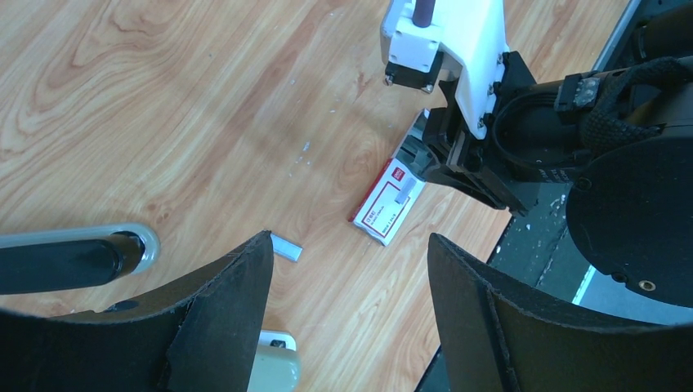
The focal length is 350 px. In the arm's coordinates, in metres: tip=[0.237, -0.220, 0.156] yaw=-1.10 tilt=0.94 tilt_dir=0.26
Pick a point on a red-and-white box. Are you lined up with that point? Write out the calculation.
Red-and-white box: pixel (392, 200)
Spot straight below the gripper: (299, 223)
Gap right in the picture ~ 0.078 m
Gap up in the picture ~ 0.020 m
Picture right, in the arm's axes = (cos(yaw), sin(yaw)) = (cos(-1.10), sin(-1.10)) = (0.454, -0.891)
Picture up, in the arm's axes = (-sin(yaw), cos(yaw)) = (0.891, 0.454)
Move = gap right * picture right + gap up * picture up = 0.078 * (0.454, -0.891) + 0.020 * (0.891, 0.454) = (0.053, -0.060) m
Goal = tip + move = (0.237, -0.220) + (0.053, -0.060) = (0.290, -0.280) m
Distance to move = sqrt(0.053**2 + (-0.060)**2) = 0.080 m
Lined up (within 0.02 m)? 0.080 >= 0.02, so no
